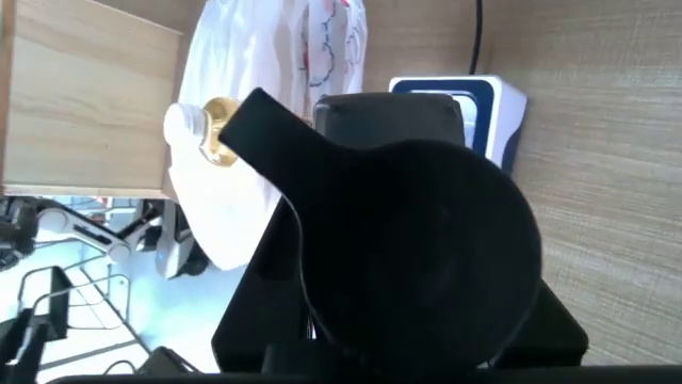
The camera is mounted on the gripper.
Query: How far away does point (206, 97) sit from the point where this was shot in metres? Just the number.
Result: 0.392
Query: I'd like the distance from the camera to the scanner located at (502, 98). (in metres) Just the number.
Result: 0.241
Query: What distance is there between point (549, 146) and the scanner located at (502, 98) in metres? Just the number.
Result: 0.071
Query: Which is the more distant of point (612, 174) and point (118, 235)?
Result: point (118, 235)
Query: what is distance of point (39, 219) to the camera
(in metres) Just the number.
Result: 1.579
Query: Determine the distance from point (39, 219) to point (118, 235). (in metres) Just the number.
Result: 0.396
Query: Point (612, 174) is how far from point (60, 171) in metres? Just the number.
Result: 0.787
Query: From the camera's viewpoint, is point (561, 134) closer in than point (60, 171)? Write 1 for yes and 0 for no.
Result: 1
